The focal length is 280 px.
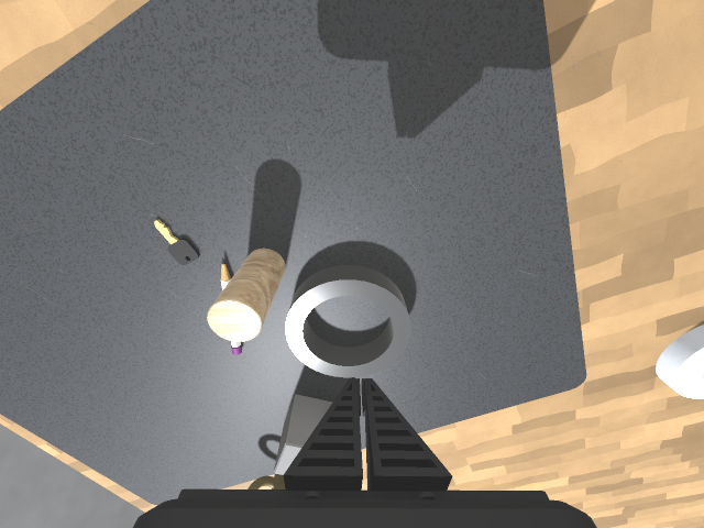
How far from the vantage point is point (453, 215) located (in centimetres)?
21.0

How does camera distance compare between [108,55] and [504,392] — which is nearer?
[108,55]

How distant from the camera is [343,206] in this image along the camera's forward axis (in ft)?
0.68

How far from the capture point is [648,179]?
20.0 centimetres

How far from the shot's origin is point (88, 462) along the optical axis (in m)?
0.36

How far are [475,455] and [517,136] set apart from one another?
1.247 feet

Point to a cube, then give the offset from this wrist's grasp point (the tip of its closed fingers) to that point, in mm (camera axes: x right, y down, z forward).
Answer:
(298, 428), offset (-56, 103, 135)

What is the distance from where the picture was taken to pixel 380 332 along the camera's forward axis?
0.861ft

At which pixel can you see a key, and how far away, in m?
(178, 245), 0.215 m

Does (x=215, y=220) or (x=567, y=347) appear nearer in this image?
(x=215, y=220)

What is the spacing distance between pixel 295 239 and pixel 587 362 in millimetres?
317

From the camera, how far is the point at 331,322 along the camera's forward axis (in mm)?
256

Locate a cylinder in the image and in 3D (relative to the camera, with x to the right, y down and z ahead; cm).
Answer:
[248,297], at (-6.1, 2.0, 16.3)

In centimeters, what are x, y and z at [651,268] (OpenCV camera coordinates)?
(25.3, 0.4, 23.4)

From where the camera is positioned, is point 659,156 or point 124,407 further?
point 124,407

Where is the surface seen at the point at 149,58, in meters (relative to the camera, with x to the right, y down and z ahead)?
(-0.120, -0.121, 0.164)

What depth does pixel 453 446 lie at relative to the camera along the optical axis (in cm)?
34.9

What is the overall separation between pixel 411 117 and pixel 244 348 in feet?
0.80

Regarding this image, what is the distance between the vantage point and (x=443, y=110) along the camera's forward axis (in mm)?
178

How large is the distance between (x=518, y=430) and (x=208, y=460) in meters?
0.39
